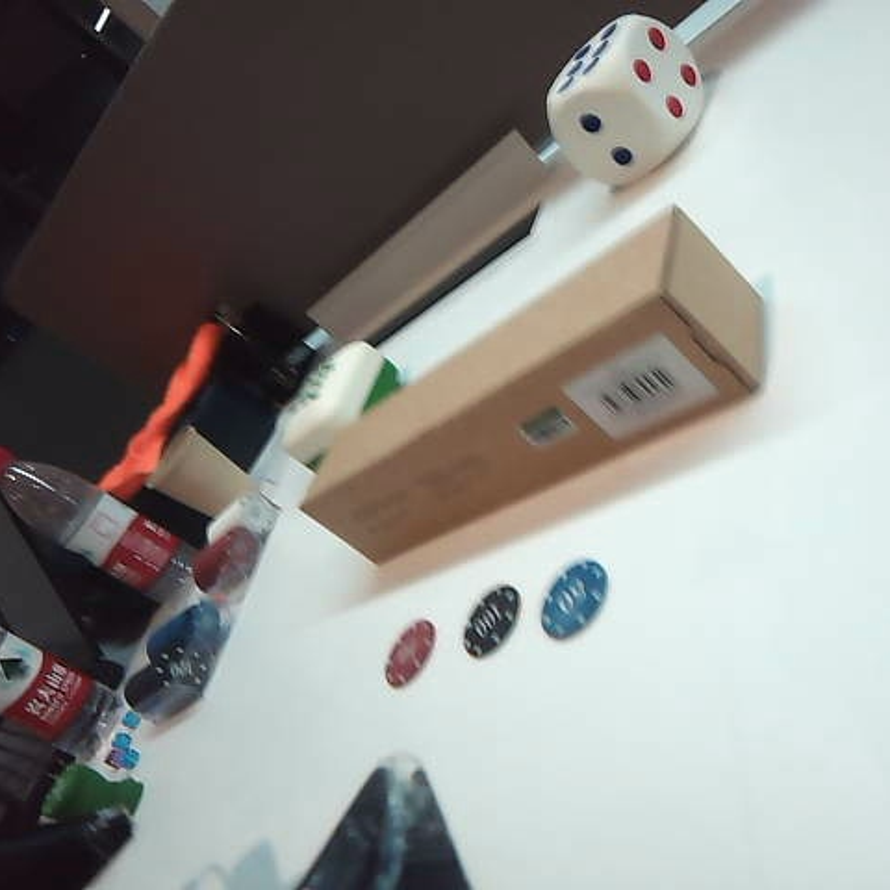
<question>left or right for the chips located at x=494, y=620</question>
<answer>Right, no doubt.</answer>
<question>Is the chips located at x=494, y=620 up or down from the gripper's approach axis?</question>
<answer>The gripper should go down.</answer>
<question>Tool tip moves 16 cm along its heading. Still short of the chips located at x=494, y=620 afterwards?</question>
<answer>Yes</answer>
